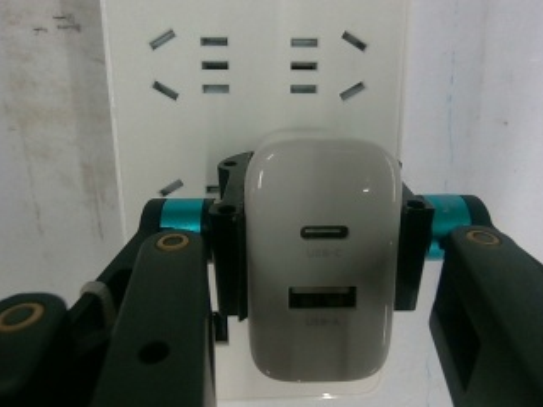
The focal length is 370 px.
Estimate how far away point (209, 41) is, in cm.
10.3
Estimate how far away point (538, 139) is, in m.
0.143
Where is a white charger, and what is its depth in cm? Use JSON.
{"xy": [323, 187], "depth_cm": 8.1}
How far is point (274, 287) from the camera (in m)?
0.086
